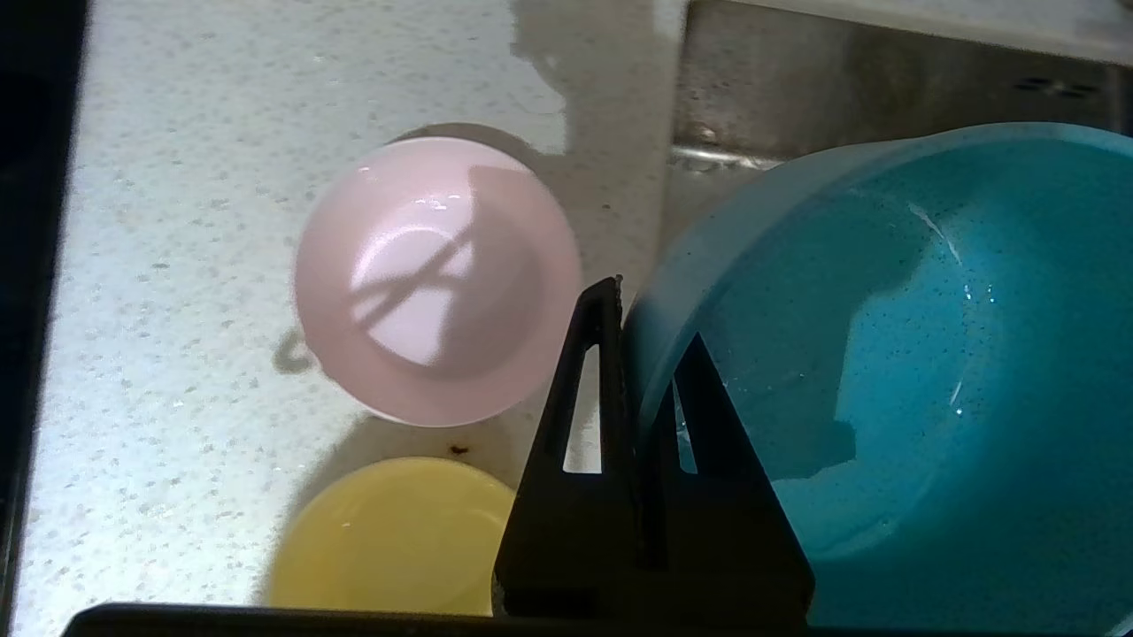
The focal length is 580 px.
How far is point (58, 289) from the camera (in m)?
0.245
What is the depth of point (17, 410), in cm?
24.3
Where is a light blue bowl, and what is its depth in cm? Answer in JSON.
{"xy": [898, 288], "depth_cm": 14.7}
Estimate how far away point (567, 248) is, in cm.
25.5
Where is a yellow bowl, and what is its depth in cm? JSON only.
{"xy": [391, 542], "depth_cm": 27.8}
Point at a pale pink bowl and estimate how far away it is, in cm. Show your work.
Position in the image: (438, 272)
Opposite edges: (390, 417), (479, 144)
Size in pixels = sqrt((479 - 390)**2 + (417 - 144)**2) = 287 px
True size ~ 12.1 cm
Distance from the camera = focal length * true size / size in pixels = 580 * 12.1 / 287 = 24.5 cm
